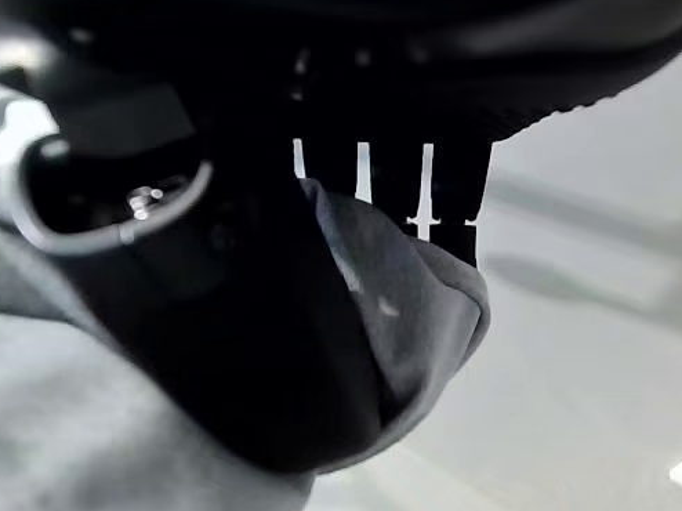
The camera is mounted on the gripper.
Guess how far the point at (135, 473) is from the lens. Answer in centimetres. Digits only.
6.7

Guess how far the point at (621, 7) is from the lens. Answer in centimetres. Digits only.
6.4

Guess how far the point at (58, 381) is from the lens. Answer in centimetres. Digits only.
7.2

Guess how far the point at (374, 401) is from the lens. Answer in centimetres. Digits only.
8.2

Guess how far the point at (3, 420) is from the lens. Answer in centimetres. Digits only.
6.6

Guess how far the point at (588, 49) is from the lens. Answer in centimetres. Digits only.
6.8

